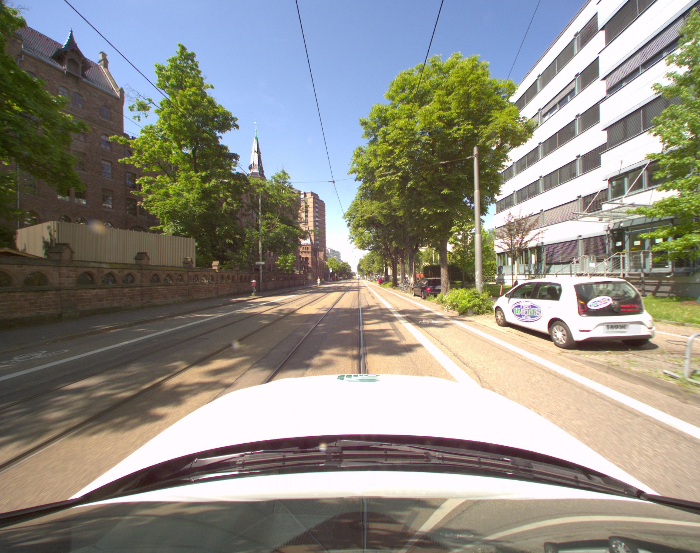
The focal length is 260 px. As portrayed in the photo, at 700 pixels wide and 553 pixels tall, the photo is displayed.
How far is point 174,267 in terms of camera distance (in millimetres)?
15788

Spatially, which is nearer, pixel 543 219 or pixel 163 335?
pixel 163 335

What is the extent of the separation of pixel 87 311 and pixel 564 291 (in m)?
16.1

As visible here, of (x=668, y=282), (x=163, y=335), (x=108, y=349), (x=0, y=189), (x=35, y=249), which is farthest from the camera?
(x=35, y=249)

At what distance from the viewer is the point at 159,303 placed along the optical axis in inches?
566

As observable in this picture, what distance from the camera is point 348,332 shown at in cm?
710

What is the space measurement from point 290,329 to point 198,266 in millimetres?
17746

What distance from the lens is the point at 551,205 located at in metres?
22.9

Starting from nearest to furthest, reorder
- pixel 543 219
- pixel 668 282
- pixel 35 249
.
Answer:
pixel 668 282 < pixel 35 249 < pixel 543 219

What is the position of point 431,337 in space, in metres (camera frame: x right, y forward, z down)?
(1.87, 6.40, 1.52)

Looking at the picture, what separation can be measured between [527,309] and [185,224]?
2382 cm

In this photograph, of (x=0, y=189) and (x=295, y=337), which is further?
(x=0, y=189)

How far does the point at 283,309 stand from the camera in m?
12.6

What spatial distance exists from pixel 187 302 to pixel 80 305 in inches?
248

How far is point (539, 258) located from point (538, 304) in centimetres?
2300

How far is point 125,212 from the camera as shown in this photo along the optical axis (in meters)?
33.8

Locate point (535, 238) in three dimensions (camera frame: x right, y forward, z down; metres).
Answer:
(15.34, 22.25, -3.05)

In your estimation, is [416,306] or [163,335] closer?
[163,335]

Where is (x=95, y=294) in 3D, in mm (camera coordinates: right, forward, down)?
(-10865, 10978, 825)

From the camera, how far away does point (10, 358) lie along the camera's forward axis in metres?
5.60

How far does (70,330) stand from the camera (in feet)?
26.7

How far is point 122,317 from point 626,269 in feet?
75.9

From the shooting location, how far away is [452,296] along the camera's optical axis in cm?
1139
